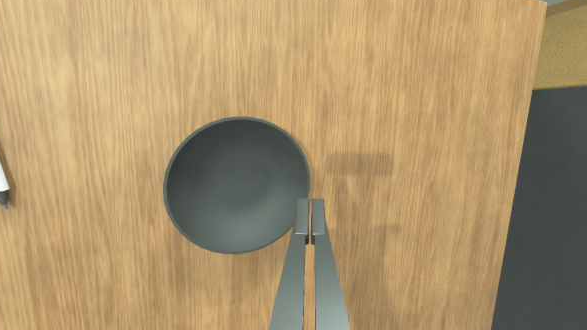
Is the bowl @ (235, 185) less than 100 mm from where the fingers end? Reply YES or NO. NO
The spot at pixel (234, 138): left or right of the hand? left
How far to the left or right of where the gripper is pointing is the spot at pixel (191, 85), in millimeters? left by 124 mm
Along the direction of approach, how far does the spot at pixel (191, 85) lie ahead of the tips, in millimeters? approx. 161 mm
